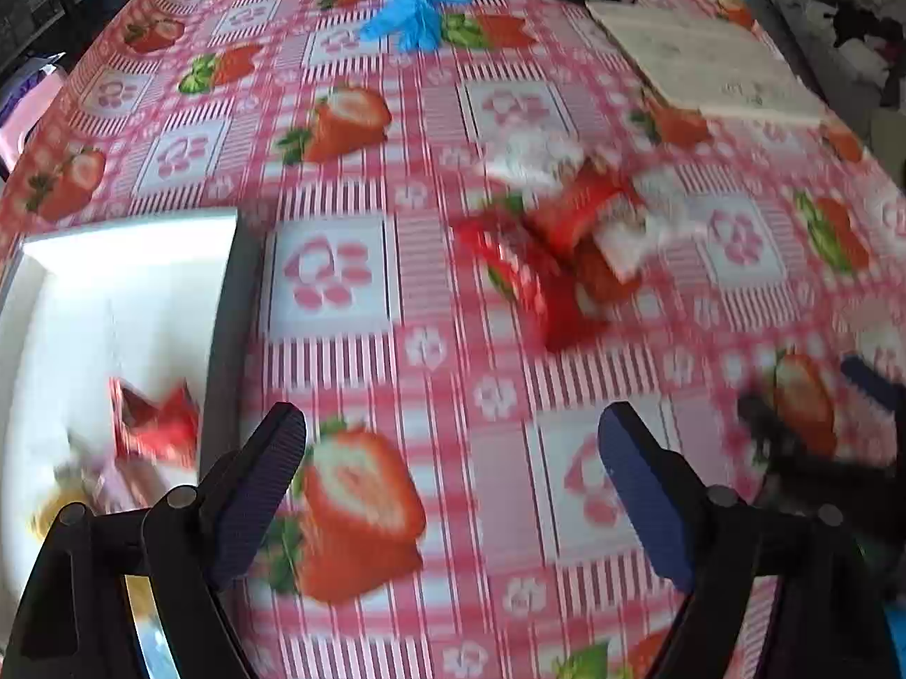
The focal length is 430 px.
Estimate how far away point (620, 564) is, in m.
0.155
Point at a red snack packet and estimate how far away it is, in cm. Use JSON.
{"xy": [493, 236], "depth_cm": 20.6}
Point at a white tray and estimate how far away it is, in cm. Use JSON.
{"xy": [148, 301], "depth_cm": 20.5}
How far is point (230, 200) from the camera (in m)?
0.243
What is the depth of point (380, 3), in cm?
36.1
